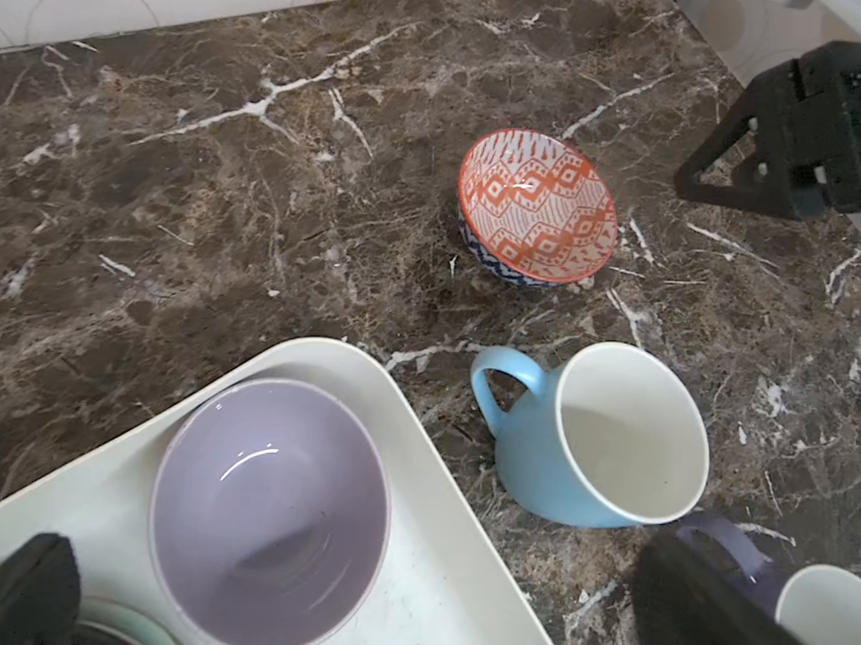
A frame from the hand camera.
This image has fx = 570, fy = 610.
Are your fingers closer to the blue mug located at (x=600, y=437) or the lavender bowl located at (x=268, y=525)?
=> the lavender bowl
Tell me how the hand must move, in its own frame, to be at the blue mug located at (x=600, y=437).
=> 6.2 inches to the right, then 6.9 inches down, then 8.1 inches forward
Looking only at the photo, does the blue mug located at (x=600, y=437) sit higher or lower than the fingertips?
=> higher
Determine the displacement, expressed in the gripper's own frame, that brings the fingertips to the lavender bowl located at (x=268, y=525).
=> 1.8 inches to the left, then 7.1 inches down, then 6.0 inches forward
